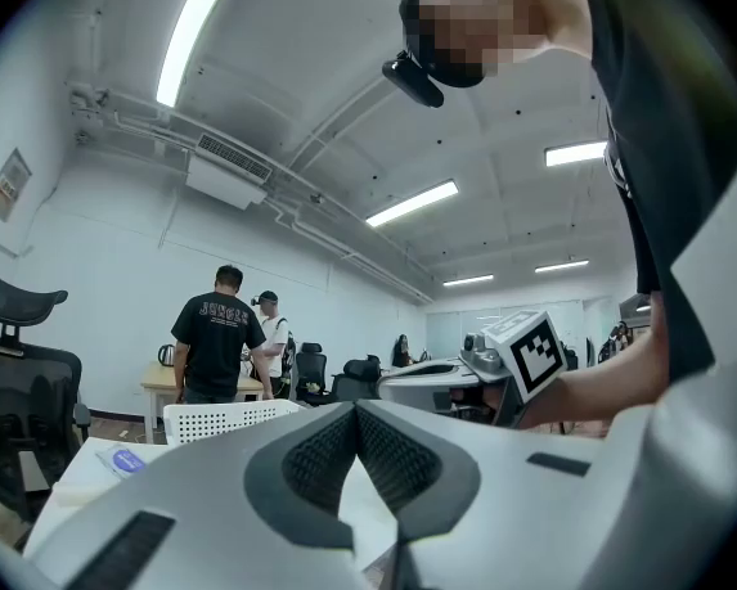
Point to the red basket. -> I can't answer that: there isn't a red basket in the photo.
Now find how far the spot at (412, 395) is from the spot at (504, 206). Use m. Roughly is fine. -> 4.5 meters
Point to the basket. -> (221, 418)
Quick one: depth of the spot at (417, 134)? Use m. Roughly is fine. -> 2.1 meters
